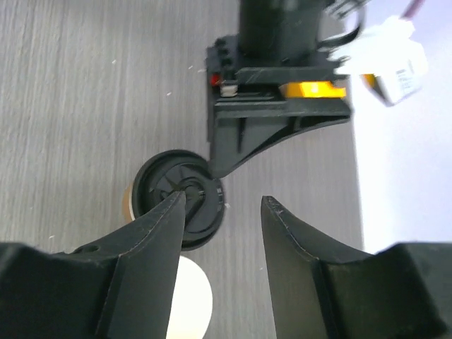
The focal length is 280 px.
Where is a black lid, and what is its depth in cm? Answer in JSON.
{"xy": [178, 169], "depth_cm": 22.9}
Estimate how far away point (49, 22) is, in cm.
29.2
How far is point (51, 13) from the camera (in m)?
0.29
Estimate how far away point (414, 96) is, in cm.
53.9
